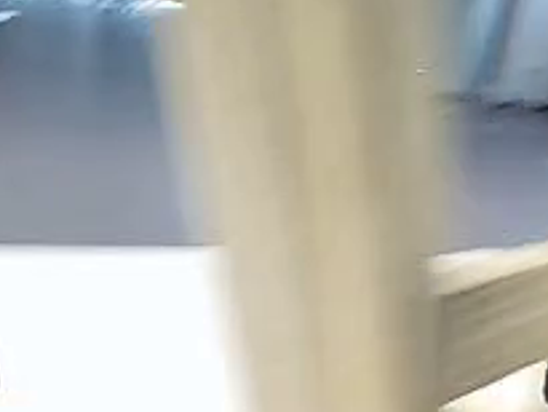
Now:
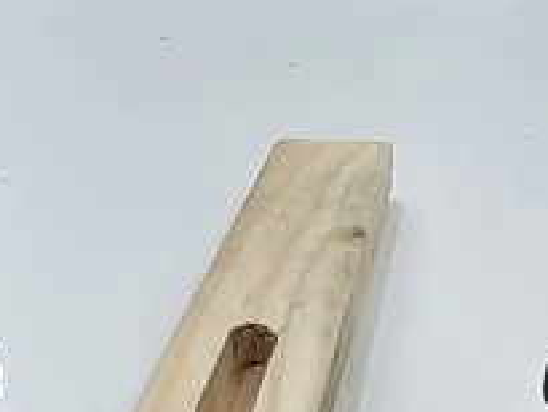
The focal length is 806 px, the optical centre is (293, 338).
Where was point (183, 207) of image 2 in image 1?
out of view
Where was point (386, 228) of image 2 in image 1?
out of view
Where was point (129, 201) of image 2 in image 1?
out of view
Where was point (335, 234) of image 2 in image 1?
out of view
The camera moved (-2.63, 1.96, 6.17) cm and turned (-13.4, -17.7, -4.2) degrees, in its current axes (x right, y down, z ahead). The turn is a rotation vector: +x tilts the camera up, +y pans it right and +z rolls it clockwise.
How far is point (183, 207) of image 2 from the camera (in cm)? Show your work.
Match in image 1: out of view, so can't triangulate
Depth by eye ≈ 25.9 cm
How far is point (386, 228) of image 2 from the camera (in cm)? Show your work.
Match in image 1: out of view, so can't triangulate
Depth by eye ≈ 25.2 cm
